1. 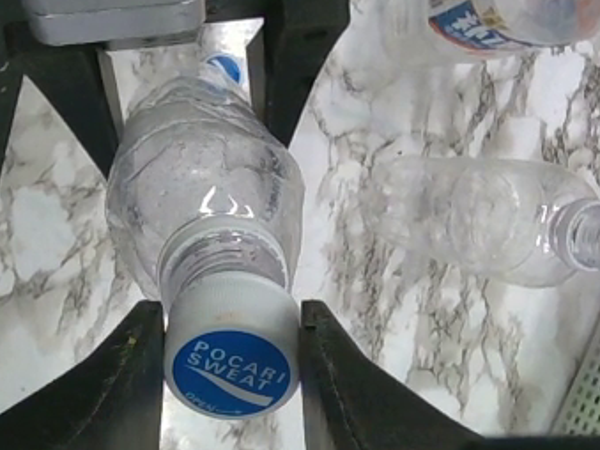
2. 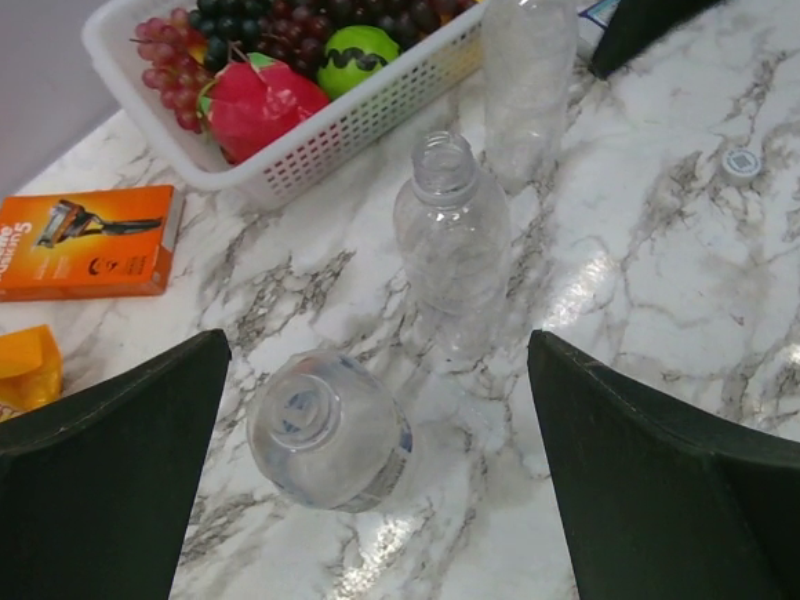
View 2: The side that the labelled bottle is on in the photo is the right.
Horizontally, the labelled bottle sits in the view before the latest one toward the left.
